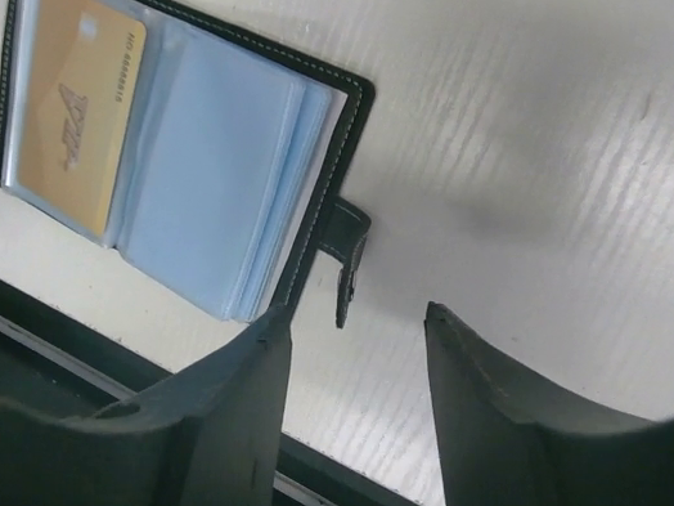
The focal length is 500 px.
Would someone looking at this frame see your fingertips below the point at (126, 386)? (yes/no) No.
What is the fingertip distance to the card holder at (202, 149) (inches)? Around 3.3 inches to the card holder at (202, 149).
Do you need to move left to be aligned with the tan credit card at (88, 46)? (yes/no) yes
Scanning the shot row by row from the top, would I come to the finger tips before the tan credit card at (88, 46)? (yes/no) No.
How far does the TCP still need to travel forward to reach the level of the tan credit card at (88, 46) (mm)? About 96 millimeters.
